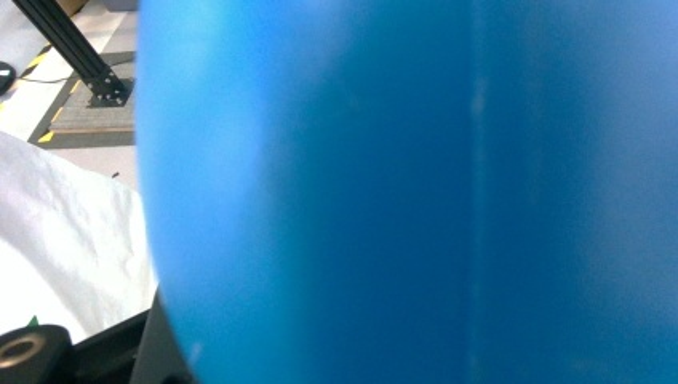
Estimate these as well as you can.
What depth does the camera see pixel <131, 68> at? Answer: 5.4 feet
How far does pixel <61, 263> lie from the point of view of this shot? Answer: 1.0 feet
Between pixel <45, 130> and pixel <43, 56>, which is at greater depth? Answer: Pixel <43, 56>
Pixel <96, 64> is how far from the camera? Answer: 4.8 feet
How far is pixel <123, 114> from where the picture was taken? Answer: 4.8 feet
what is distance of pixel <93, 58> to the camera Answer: 4.8 feet
